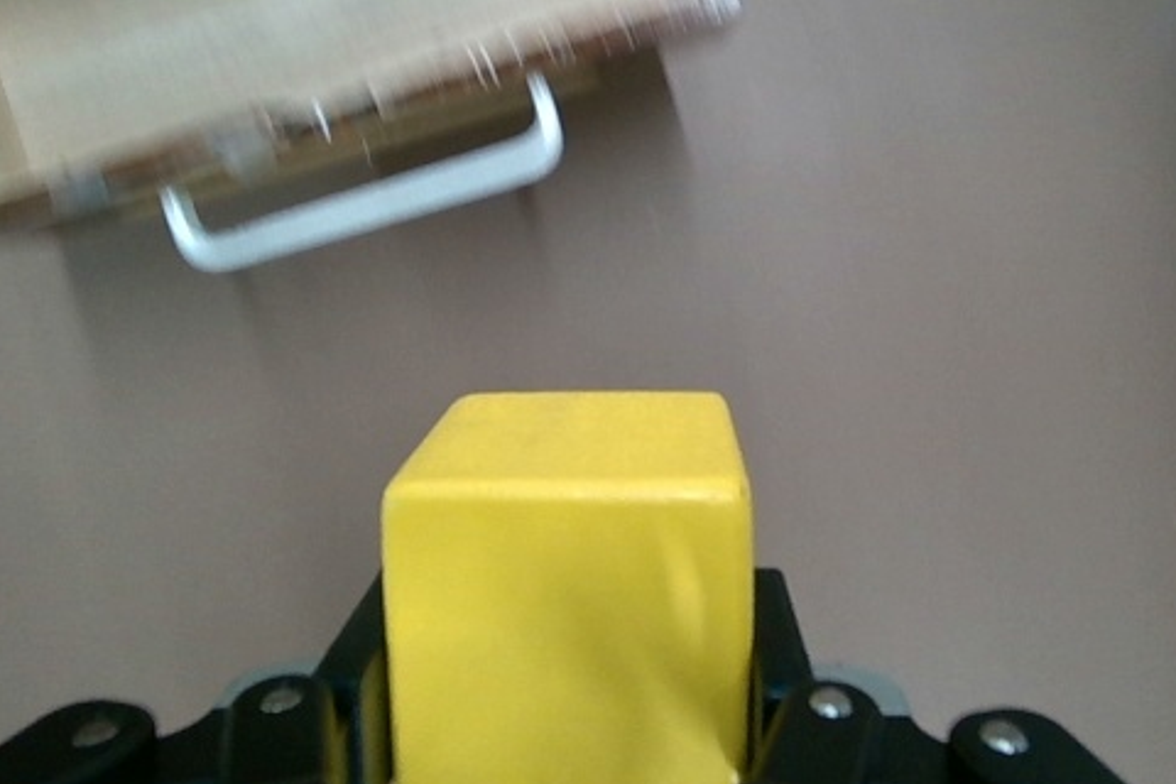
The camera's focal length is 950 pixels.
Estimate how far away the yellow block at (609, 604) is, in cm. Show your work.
Real span ≈ 5.1 cm
Edge pixels: (386, 608), (751, 603)
Span in pixels = sqrt((751 - 386)^2 + (608 - 603)^2) = 365 px
Distance from the camera = focal length * real span / span in pixels = 950 * 5.1 / 365 = 13.3 cm
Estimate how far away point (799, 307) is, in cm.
54.4
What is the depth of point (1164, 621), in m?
0.548
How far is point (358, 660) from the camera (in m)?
0.129
